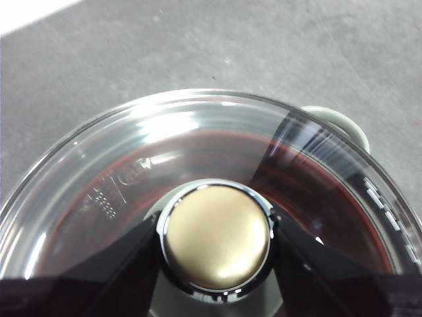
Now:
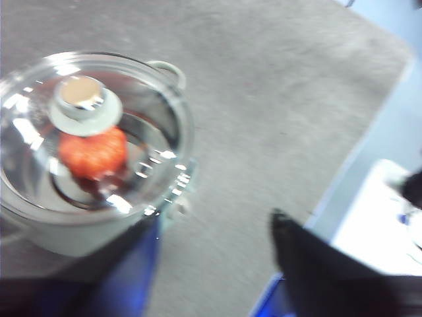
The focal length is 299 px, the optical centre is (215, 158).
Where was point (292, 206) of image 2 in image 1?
out of view
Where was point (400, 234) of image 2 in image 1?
out of view
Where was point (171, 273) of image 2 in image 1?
out of view
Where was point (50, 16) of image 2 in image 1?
[129, 33]
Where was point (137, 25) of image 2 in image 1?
[241, 39]
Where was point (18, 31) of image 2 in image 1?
[89, 54]
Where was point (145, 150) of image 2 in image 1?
hidden
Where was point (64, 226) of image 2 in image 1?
out of view
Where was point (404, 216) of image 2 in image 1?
out of view
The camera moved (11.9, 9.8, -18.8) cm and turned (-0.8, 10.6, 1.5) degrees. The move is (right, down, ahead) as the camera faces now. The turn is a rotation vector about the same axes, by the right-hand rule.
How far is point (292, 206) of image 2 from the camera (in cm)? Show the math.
Same point in image 1: out of view, so can't triangulate
Depth ≈ 49.3 cm
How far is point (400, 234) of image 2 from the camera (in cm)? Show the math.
Same point in image 1: out of view, so can't triangulate
Depth ≈ 50.2 cm
